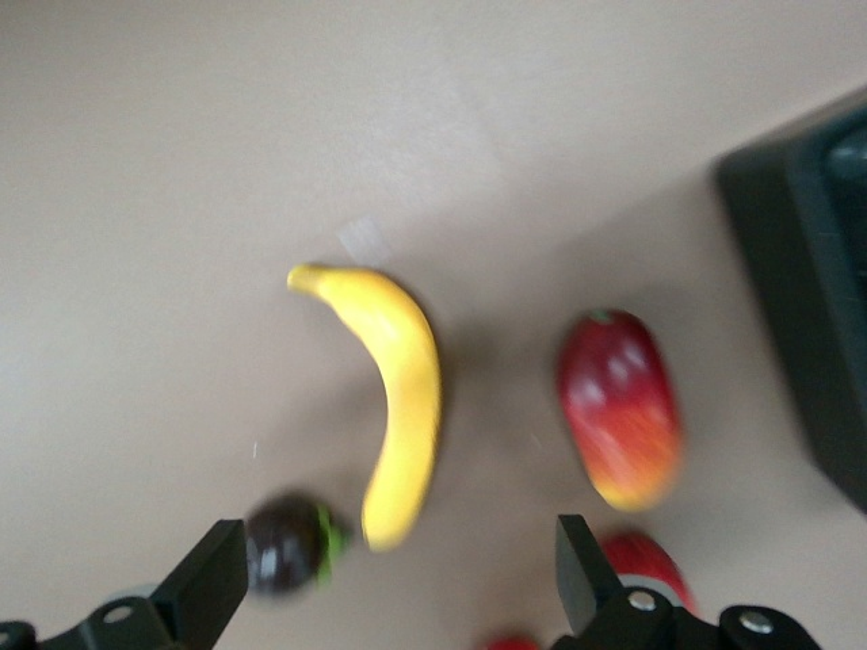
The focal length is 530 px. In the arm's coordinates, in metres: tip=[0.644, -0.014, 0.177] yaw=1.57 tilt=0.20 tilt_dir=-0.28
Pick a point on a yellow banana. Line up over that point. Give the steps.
Yellow banana: pixel (400, 393)
Spot straight below the gripper: (434, 365)
Error right in the image ≈ -0.020 m
Error up in the image ≈ -0.016 m
Image right, in the arm's axes = (cos(yaw), sin(yaw)) = (cos(1.57), sin(1.57)) = (0.001, 1.000)
Image up, in the arm's axes = (-sin(yaw), cos(yaw)) = (-1.000, 0.001)
Move = error right × image right + error up × image up = -0.020 × (0.001, 1.000) + (-0.016) × (-1.000, 0.001) = (0.016, -0.020) m
Target = tip + move = (0.644, -0.014) + (0.016, -0.020) = (0.660, -0.034) m
Length of the move = √(0.016² + (-0.020)²) = 0.026 m
Already lined up (within 0.02 m)? 0.026 ≥ 0.02, so no
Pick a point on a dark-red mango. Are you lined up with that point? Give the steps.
Dark-red mango: pixel (622, 406)
Spot straight below the gripper: (434, 365)
Error right in the image ≈ 0.104 m
Error up in the image ≈ -0.015 m
Image right, in the arm's axes = (cos(yaw), sin(yaw)) = (cos(1.57), sin(1.57)) = (0.001, 1.000)
Image up, in the arm's axes = (-sin(yaw), cos(yaw)) = (-1.000, 0.001)
Move = error right × image right + error up × image up = 0.104 × (0.001, 1.000) + (-0.015) × (-1.000, 0.001) = (0.015, 0.104) m
Target = tip + move = (0.644, -0.014) + (0.015, 0.104) = (0.659, 0.090) m
Length of the move = √(0.015² + 0.104²) = 0.105 m
Lined up (within 0.02 m)? 0.105 ≥ 0.02, so no
